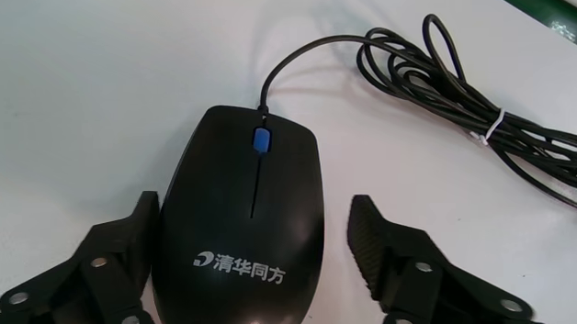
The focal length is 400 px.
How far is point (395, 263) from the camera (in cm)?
11.9
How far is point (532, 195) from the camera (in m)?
0.203
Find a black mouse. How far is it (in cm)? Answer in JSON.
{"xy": [238, 263], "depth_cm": 12.4}
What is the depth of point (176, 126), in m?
0.181
